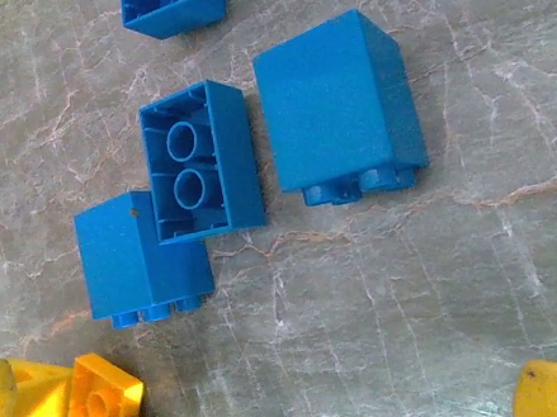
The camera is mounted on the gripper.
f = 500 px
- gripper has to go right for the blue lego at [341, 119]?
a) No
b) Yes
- b
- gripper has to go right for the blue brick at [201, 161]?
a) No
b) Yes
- a
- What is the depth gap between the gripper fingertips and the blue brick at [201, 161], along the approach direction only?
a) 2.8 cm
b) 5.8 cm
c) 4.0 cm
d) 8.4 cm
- d
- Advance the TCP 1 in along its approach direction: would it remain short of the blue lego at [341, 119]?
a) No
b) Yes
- b
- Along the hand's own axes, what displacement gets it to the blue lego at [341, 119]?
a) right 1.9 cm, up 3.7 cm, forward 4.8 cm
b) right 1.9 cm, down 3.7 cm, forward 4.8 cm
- a
